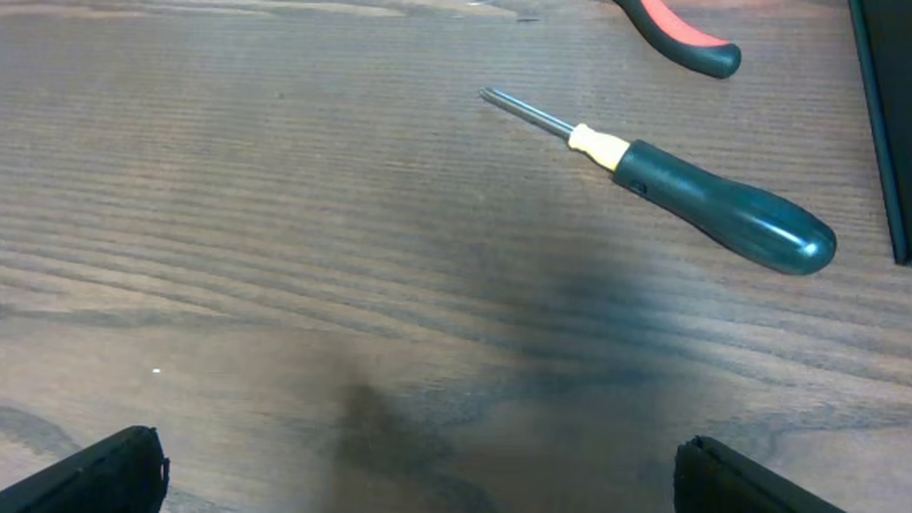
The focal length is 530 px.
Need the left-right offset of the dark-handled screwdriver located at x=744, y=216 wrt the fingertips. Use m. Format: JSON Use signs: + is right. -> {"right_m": 0.112}
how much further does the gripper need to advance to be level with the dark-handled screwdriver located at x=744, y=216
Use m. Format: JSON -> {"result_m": 0.101}
